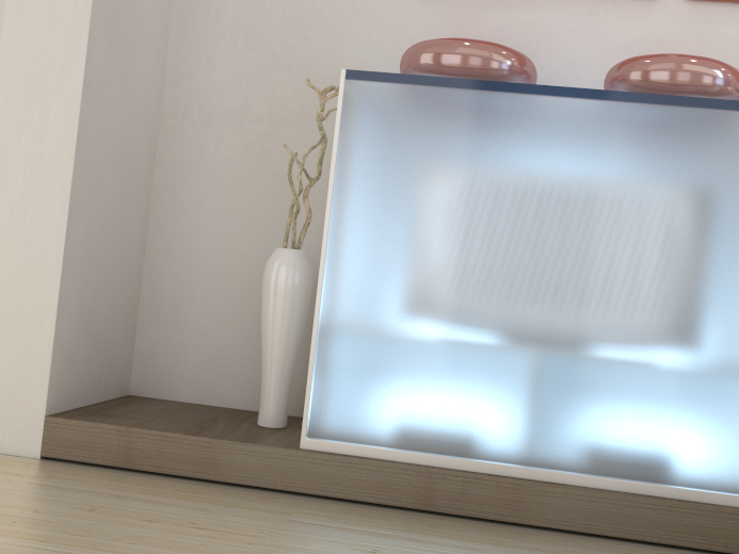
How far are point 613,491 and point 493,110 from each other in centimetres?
140

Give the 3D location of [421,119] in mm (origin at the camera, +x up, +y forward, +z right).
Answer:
(568, 3399, 189)

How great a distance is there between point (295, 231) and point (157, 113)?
36.2 inches

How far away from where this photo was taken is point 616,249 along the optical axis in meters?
3.26

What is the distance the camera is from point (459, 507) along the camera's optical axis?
10.9 feet

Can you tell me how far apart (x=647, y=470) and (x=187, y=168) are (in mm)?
2368

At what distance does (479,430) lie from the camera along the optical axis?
3.35m

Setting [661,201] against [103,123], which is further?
[103,123]

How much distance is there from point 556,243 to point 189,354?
181 cm

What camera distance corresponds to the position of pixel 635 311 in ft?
10.7

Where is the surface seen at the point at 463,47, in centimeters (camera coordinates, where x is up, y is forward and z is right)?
(85, 346, 35)

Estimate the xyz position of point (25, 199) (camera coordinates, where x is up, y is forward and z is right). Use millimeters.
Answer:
(293, 3655, -1297)

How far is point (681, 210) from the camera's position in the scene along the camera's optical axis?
3220mm

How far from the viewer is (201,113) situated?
14.0 ft

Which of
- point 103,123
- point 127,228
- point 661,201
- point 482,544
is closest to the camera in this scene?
point 482,544

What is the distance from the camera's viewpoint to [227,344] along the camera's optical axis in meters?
4.24

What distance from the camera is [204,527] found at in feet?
9.64

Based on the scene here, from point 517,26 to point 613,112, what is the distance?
36.3 inches

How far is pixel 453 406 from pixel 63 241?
158 cm

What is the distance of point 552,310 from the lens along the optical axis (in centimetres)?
330

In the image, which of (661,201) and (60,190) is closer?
(661,201)

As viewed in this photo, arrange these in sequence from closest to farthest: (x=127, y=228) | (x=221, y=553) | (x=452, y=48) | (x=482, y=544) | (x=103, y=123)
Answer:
(x=221, y=553) < (x=482, y=544) < (x=452, y=48) < (x=103, y=123) < (x=127, y=228)

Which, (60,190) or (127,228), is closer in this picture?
(60,190)
